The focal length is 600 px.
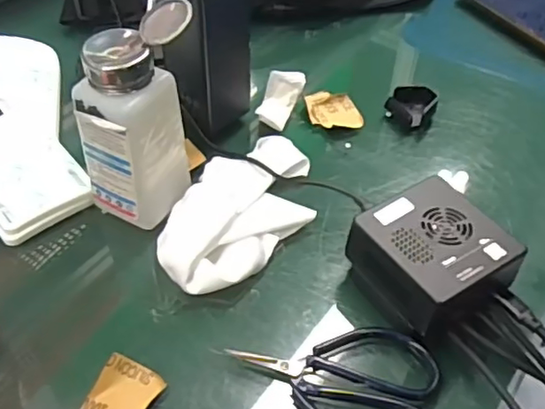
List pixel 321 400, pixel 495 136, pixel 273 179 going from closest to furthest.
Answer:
pixel 321 400, pixel 273 179, pixel 495 136

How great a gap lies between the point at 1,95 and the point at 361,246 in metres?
0.344

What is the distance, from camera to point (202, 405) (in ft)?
1.084

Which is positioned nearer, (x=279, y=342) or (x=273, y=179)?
(x=279, y=342)

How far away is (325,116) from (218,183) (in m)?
0.131

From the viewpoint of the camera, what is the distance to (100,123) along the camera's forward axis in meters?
0.351

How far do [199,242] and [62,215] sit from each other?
109 mm

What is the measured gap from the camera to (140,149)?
1.198 ft

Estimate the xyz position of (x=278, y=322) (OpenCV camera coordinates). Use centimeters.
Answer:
(0.3, 7.3, 37.0)

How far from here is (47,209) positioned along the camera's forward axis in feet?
1.371

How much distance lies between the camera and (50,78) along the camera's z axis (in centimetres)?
51.5

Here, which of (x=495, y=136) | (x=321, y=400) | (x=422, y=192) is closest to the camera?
(x=321, y=400)

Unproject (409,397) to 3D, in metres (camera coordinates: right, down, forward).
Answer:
(0.077, 0.110, 0.343)

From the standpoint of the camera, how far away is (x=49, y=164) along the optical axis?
0.439 metres

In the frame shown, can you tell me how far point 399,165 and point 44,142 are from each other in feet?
0.910

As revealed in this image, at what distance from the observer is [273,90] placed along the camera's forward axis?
509 mm

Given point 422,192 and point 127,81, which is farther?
point 422,192

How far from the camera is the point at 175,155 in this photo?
0.403 m

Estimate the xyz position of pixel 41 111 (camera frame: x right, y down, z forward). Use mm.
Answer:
(-193, -77, 487)

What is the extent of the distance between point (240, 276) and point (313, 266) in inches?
2.06

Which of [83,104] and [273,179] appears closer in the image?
[83,104]

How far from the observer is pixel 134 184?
1.256 feet

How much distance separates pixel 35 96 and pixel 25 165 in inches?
3.68
